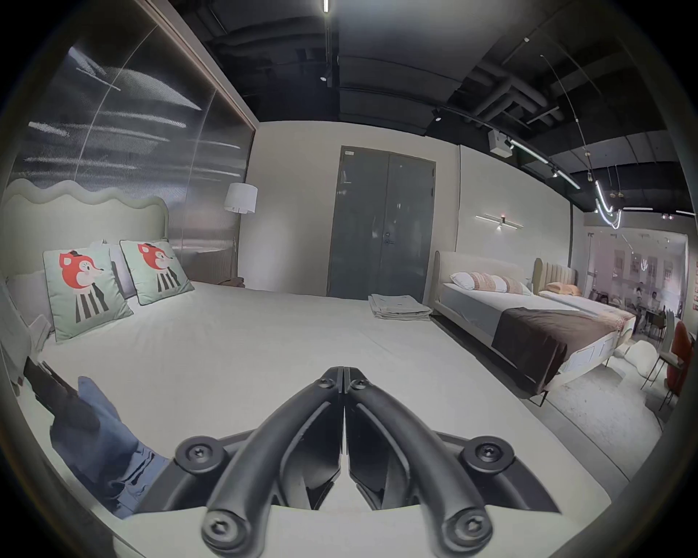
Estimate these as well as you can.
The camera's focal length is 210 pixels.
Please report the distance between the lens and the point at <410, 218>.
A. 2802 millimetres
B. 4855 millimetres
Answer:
A.
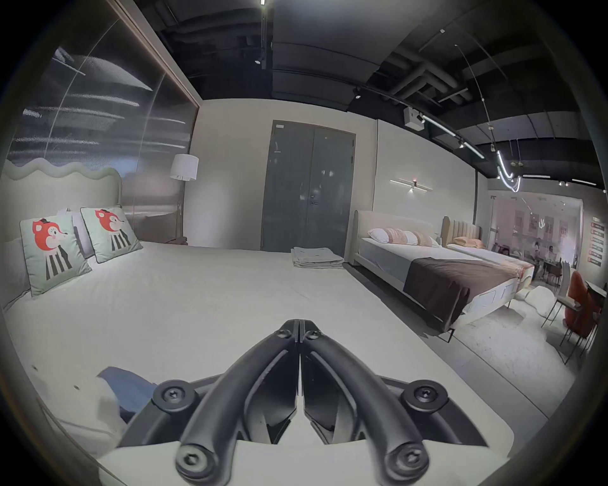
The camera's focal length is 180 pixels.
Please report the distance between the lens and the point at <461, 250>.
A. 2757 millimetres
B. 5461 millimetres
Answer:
A.
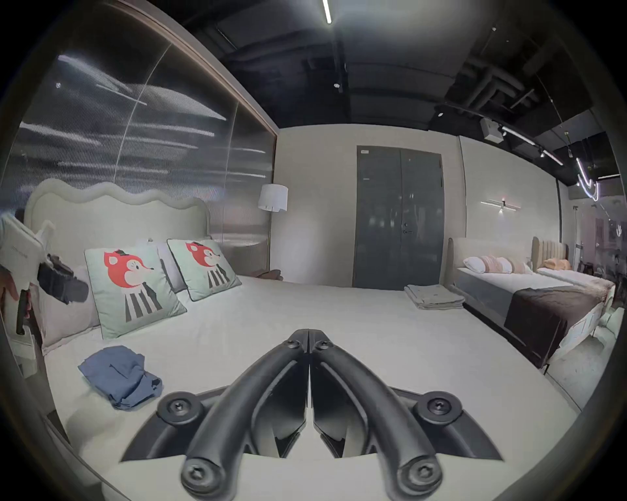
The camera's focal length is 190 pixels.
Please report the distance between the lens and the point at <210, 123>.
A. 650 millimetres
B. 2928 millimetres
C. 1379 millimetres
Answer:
C.
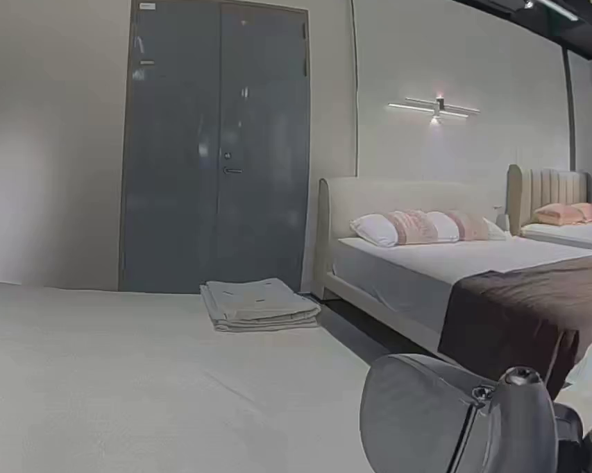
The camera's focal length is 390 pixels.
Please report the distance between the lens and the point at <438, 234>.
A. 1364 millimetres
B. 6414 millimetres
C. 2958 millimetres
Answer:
C.
